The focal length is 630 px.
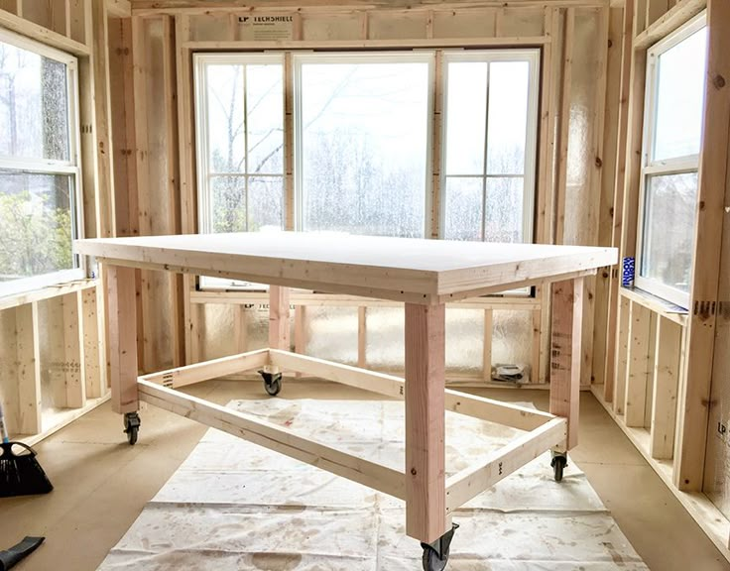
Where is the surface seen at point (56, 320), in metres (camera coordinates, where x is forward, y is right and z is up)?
(3.76, -1.85, -0.21)

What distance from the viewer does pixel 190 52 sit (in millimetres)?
4363

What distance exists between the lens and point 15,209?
11.0 feet

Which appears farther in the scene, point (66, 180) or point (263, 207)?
point (263, 207)

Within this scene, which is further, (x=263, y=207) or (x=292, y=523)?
(x=263, y=207)

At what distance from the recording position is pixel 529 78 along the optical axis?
13.8 feet

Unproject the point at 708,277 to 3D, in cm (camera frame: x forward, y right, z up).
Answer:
(257, 141, 3)

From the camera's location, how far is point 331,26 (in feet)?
14.1

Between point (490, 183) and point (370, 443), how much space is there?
201 cm

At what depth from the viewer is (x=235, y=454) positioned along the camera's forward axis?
3150 mm

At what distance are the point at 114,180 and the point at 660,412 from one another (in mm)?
3835

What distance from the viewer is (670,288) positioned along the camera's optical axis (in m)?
3.13

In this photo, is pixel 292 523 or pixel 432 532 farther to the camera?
pixel 292 523

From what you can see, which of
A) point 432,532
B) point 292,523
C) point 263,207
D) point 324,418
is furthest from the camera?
point 263,207

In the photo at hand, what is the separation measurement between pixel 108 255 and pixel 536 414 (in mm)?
2105

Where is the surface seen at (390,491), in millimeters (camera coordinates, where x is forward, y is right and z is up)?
(2107, 85, -692)

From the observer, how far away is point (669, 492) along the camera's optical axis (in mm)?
2777

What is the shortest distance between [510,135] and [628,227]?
111 centimetres

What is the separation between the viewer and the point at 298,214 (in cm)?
447

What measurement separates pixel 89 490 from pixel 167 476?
33 cm

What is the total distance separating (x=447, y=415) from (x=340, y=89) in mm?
2318

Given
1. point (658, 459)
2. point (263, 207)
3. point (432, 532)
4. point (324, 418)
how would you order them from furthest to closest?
point (263, 207), point (324, 418), point (658, 459), point (432, 532)

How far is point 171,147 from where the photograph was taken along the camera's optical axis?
14.6 feet
